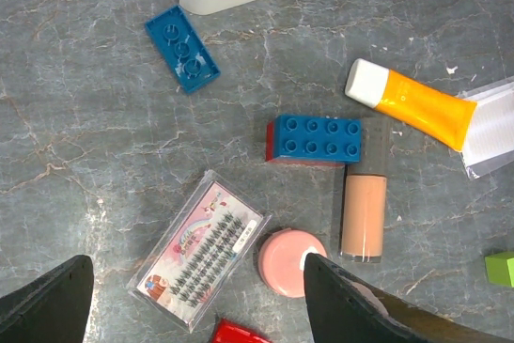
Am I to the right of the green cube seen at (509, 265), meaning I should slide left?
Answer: Nope.
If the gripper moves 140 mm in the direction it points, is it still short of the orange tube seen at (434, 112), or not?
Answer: Yep.
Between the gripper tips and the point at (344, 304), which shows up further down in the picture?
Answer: The point at (344, 304).
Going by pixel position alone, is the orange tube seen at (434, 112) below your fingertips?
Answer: Nope.
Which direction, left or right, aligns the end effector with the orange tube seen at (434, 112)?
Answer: Right.
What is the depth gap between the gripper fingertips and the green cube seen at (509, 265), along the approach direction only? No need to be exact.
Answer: Approximately 10 cm.
